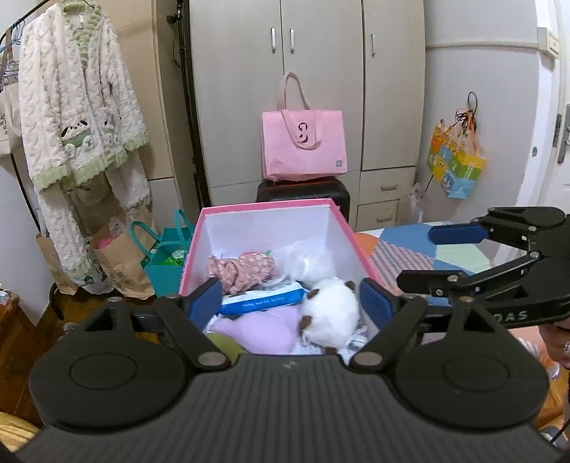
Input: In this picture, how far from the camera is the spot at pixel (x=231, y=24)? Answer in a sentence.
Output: From the lens, the spot at pixel (x=231, y=24) is about 0.795 metres away.
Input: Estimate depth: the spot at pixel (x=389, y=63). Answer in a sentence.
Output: From where the picture was taken, the spot at pixel (x=389, y=63) is about 0.984 metres away.
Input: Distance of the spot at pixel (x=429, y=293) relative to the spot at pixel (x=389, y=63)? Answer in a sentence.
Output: The vector from the spot at pixel (x=389, y=63) to the spot at pixel (x=429, y=293) has a length of 1.172 metres.
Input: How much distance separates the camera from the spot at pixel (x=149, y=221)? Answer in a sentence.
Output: From the lens, the spot at pixel (x=149, y=221) is about 1.084 metres away.
